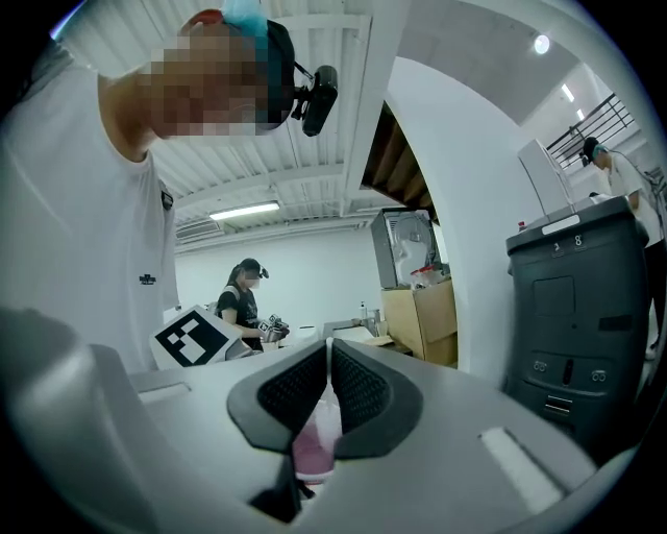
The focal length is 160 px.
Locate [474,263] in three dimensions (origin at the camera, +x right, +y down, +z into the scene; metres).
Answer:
(0.659, -0.009, 0.597)

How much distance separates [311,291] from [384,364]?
10.899 ft

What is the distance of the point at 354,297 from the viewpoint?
3316 mm

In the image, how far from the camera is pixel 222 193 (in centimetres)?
189.6

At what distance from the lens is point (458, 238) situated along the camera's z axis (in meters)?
0.615

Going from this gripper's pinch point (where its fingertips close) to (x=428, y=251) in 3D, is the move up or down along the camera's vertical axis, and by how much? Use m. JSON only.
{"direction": "up", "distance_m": 0.195}

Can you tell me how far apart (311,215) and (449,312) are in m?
3.172

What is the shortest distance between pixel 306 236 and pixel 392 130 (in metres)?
2.630

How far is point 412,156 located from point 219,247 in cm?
422.1

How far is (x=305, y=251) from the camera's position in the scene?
3.451 metres

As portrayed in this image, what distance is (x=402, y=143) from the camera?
1437 mm

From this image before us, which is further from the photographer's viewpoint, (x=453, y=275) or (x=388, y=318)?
(x=388, y=318)

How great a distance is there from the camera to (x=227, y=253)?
3347 millimetres

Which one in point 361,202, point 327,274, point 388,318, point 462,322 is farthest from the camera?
point 327,274

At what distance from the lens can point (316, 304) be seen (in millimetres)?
3278

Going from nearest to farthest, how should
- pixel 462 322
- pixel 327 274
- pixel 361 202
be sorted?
pixel 462 322 → pixel 361 202 → pixel 327 274

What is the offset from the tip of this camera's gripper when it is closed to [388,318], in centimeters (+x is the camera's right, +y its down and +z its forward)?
(40.3, 33.6, 98.1)

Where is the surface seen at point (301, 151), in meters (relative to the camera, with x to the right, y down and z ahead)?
(-0.397, -1.402, 1.691)

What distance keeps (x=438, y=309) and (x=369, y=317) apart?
700 mm

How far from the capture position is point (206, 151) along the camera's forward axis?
1293mm

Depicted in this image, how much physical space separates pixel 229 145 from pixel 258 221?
6.491 feet

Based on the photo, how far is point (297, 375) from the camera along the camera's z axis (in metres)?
0.074

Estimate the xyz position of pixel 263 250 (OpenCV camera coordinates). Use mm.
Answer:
(-1607, -328, 3411)

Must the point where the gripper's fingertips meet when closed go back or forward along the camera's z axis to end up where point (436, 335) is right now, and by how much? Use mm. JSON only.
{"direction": "forward", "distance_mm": 555}

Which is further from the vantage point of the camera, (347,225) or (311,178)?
(347,225)

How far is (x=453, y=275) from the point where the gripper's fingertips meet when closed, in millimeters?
804

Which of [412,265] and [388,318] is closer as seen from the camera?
[388,318]
